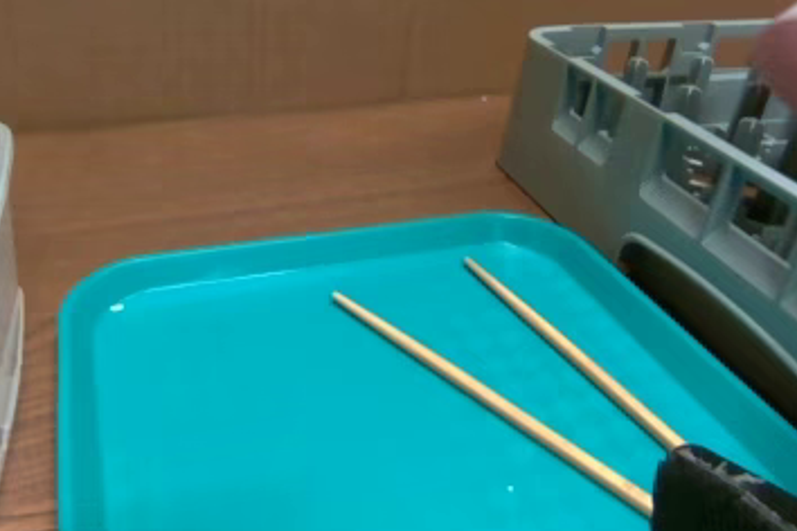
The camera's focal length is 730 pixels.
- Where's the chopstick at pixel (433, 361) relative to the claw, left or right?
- right
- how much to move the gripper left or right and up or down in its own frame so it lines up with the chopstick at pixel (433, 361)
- 6.2 centimeters right / 15.2 centimeters down
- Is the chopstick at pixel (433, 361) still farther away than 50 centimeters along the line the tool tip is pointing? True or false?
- false
